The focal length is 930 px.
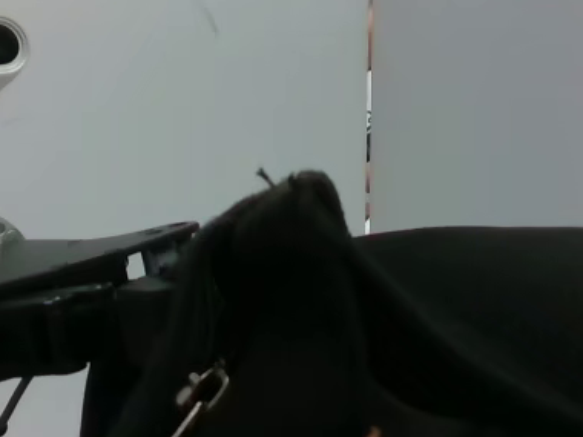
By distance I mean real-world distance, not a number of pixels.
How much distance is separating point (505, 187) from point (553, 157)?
0.056m

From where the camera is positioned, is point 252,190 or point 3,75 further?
point 252,190

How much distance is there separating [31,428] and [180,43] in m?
0.359

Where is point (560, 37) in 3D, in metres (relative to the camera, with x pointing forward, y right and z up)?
(0.696, 0.201, 0.135)

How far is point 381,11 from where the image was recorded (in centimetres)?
90.2

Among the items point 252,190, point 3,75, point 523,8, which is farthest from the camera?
point 252,190

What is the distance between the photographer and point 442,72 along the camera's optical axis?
2.682 feet

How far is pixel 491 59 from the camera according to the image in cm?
76.3

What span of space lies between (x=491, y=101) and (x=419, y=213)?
13.2cm

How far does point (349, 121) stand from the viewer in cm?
90.9

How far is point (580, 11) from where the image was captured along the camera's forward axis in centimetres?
67.9

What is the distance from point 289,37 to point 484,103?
209mm

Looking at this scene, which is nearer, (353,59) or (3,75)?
(3,75)

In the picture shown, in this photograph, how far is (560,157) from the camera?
0.695 meters

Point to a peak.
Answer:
(287, 203)

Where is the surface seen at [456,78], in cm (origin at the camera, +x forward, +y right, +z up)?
(80.2, 14.2, 12.1)

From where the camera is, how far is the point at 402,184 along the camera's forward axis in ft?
2.851

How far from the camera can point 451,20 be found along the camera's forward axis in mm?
807
